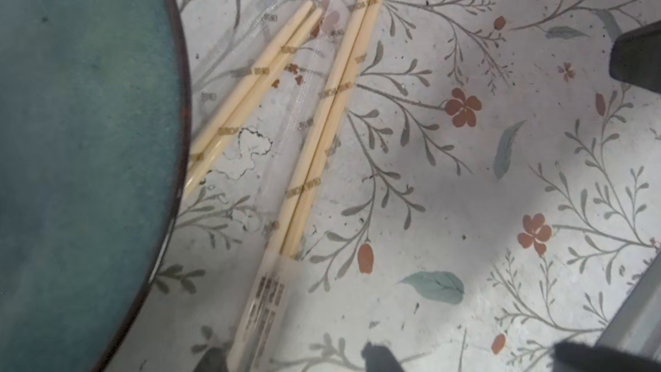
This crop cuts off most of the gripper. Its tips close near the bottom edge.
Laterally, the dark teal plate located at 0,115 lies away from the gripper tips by 8.4 cm to the left.
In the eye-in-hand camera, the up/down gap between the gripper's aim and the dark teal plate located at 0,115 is 5.3 cm up.
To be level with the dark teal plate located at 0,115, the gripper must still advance 3.2 cm.
